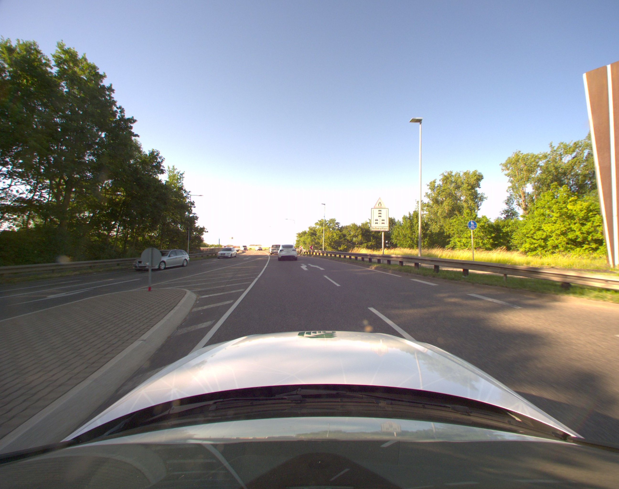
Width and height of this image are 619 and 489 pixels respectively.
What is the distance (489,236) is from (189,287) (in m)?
54.3

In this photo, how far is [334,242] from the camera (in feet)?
160

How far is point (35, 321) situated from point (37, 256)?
16.0 m

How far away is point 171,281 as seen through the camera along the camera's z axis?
1026cm

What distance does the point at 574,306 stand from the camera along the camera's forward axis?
5.19 meters

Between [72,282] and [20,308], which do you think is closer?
[20,308]

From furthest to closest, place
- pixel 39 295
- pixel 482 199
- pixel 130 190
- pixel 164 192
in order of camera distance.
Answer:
pixel 482 199 → pixel 164 192 → pixel 130 190 → pixel 39 295

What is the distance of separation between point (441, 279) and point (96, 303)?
10562 millimetres

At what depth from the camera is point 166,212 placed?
23.7 m

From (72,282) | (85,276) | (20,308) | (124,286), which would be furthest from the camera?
(85,276)

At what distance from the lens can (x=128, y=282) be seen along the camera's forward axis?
33.4 feet

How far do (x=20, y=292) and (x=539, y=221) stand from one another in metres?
59.9

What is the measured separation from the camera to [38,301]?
668 cm

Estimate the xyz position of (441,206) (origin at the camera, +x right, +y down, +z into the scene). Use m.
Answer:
(37.81, -10.69, 68.48)

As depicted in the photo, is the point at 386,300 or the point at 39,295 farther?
the point at 39,295

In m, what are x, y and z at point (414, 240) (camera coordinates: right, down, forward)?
(23.85, -0.71, 54.72)

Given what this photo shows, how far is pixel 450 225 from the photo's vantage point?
189 ft

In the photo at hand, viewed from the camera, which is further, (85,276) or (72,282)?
(85,276)

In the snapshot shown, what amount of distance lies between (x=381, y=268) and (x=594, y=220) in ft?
43.7

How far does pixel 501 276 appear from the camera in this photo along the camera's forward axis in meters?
9.10

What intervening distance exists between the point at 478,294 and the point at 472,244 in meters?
48.3

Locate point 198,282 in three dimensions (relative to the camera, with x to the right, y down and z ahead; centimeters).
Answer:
(-497, 167, 1000)

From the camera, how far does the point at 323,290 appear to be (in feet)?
24.8
